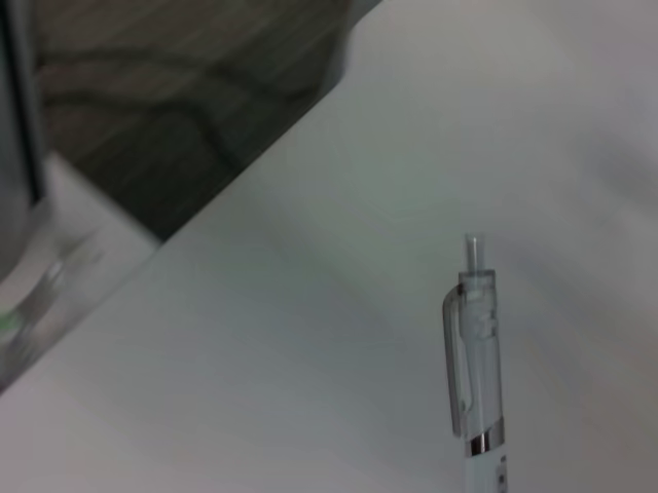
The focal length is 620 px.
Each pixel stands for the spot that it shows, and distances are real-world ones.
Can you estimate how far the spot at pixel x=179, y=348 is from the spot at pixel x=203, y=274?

4.4 cm

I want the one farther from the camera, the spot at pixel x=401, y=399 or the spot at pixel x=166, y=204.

the spot at pixel x=166, y=204

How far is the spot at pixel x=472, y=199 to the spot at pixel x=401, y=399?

15.7 cm

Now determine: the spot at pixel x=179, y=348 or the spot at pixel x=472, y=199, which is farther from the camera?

the spot at pixel x=472, y=199

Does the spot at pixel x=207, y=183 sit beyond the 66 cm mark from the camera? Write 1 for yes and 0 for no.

1

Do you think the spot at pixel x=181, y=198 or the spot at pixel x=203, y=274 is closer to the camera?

the spot at pixel x=203, y=274

